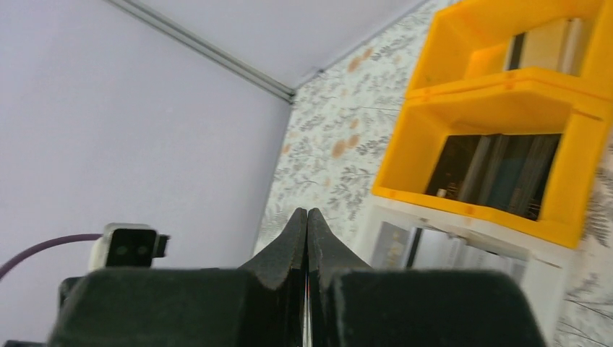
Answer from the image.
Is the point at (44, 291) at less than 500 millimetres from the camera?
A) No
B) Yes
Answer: A
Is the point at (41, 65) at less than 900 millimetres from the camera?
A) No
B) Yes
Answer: B
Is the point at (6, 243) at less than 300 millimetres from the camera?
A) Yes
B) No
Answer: B
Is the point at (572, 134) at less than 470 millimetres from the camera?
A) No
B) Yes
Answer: B
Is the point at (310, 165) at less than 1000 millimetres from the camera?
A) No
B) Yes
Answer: B
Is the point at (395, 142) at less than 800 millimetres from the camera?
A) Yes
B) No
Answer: A
